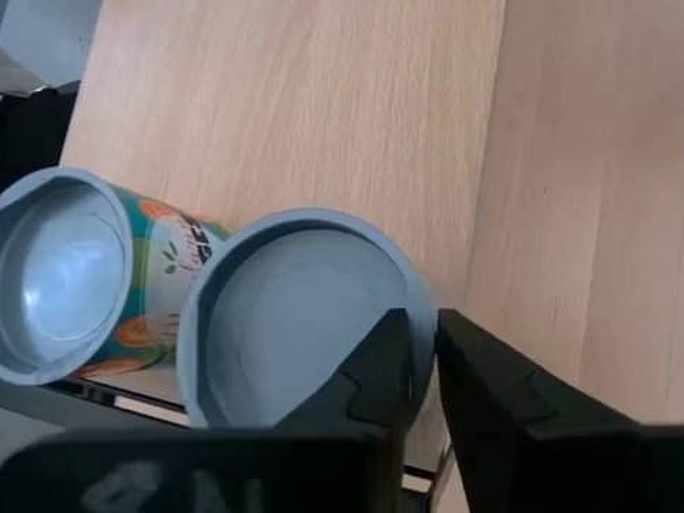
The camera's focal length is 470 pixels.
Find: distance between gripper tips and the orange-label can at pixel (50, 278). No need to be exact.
approx. 4 in
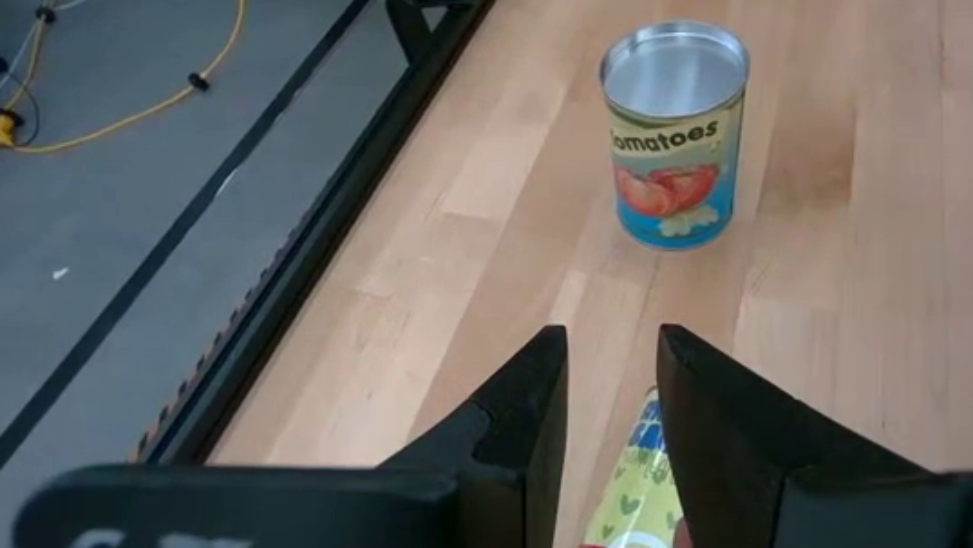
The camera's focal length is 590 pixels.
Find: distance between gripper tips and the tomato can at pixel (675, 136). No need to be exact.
approx. 7 in
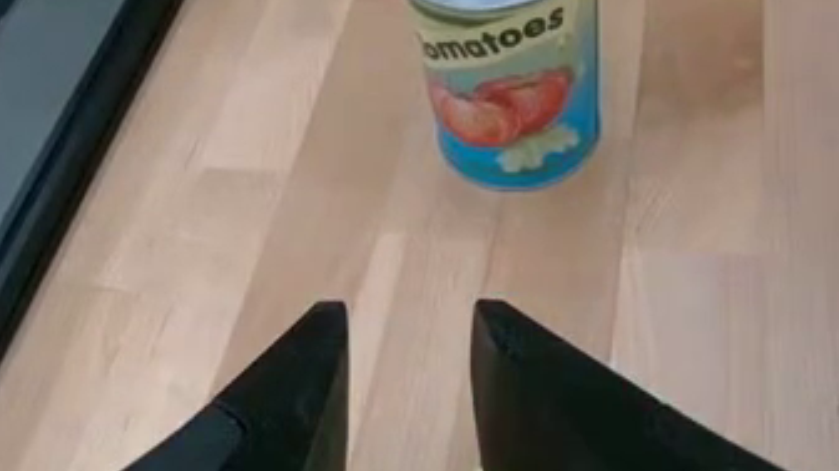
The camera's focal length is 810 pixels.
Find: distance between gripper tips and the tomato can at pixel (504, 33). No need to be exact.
approx. 7 in
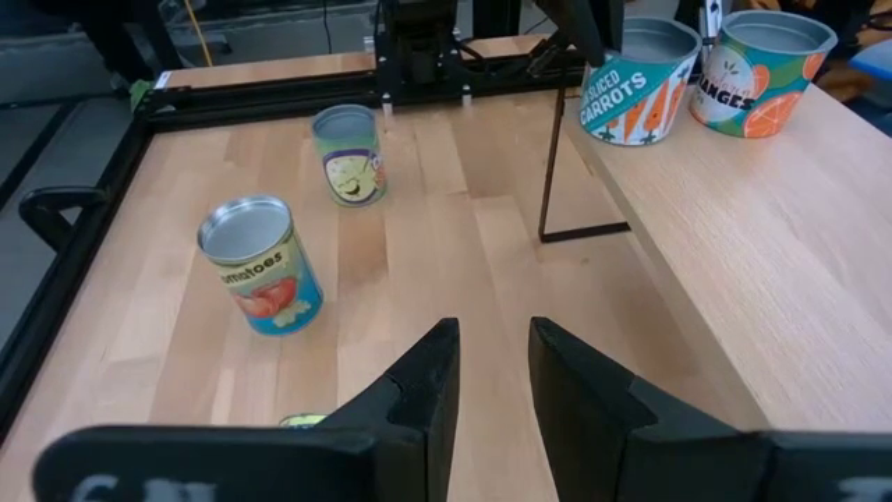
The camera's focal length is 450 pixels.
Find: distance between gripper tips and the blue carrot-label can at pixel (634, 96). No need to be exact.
approx. 9 in
